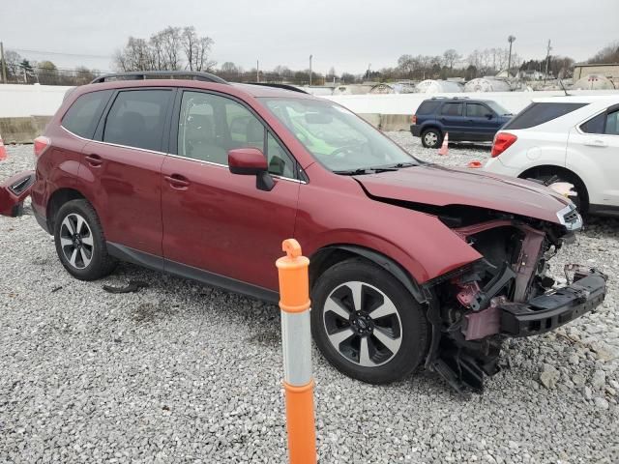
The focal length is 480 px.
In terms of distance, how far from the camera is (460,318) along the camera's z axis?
2.70 meters

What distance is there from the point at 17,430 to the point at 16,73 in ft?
140

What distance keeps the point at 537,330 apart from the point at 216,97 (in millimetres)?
2687

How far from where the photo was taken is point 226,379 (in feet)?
10.1

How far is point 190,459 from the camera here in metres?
2.39

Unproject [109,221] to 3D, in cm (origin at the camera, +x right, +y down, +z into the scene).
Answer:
(-173, -9, 420)

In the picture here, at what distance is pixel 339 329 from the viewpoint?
301cm

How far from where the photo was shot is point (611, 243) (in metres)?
6.03

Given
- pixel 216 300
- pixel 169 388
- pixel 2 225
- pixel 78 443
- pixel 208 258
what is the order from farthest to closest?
pixel 2 225 → pixel 216 300 → pixel 208 258 → pixel 169 388 → pixel 78 443

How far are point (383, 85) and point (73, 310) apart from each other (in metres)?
48.0

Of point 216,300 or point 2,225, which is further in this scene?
point 2,225

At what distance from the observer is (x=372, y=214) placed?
2.82 meters

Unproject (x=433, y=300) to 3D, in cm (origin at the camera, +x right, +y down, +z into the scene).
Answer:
(68, 37, 266)

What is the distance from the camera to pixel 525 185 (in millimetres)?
3242

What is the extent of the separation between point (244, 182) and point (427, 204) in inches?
49.5

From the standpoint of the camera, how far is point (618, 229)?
262 inches

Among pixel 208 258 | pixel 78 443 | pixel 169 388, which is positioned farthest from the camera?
pixel 208 258

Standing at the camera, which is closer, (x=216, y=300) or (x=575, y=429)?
(x=575, y=429)

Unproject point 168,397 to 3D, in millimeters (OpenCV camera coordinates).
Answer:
(-835, 984, 2873)

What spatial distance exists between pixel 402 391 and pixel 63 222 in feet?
11.4

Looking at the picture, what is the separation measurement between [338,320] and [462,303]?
2.55 ft

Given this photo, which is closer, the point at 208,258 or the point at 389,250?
the point at 389,250

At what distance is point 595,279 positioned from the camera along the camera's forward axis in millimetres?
2992
